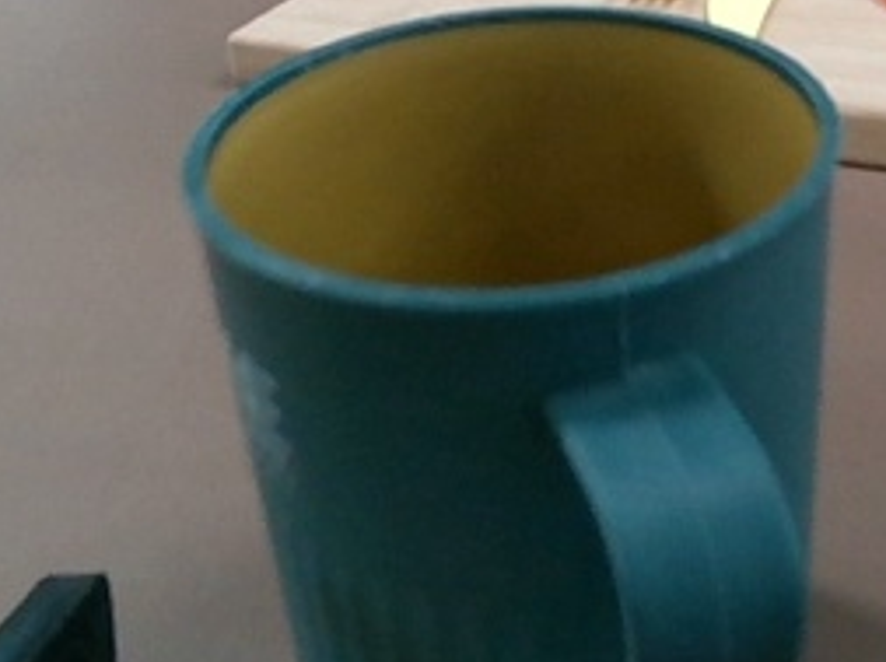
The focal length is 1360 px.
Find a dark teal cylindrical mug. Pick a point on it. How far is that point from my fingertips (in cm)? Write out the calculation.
Where the fingertips would meet: pixel (514, 658), depth ≈ 16.4 cm
Dark teal cylindrical mug: pixel (523, 236), depth ≈ 21.6 cm
Forward = object depth − fingertip depth = 21.6 − 16.4 = 5.2 cm
Right of the fingertips ≈ -0.2 cm
Down from the fingertips ≈ -4.8 cm
Total distance = √(forward² + right² + down²) = √(5.2² + (-0.2)² + (-4.8)²) = 7.1 cm
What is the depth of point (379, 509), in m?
0.151
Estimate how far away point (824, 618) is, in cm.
22.1
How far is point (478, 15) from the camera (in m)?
0.203
